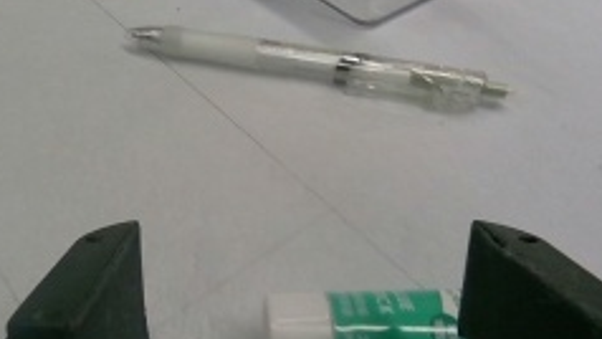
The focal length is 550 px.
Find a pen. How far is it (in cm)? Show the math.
Position in the image: (446, 87)
Opposite edges: (138, 41), (501, 96)
Apparent size = sqrt((501 - 138)^2 + (96 - 41)^2) = 367 px
Physical size: about 14.2 cm
Depth = focal length * physical size / apparent size = 550 * 14.2 / 367 = 21.3 cm
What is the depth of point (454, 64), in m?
0.224
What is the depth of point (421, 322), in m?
0.124
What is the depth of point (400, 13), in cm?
24.4
